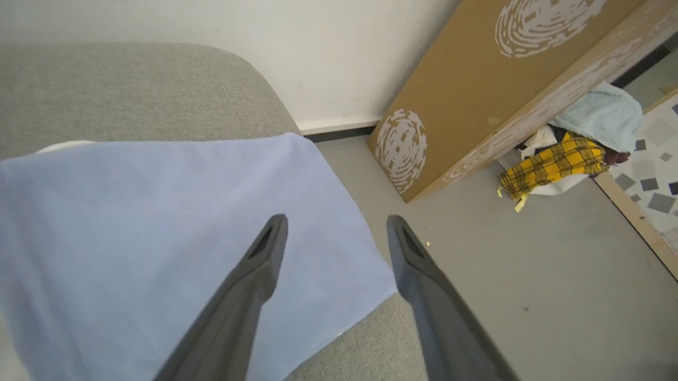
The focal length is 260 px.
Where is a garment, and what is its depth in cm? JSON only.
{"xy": [575, 156], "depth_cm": 97.8}
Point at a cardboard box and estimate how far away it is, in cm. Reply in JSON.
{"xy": [521, 53], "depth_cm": 49.1}
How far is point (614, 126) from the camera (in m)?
0.969
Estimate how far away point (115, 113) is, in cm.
22.2
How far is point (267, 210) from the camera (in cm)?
22.4
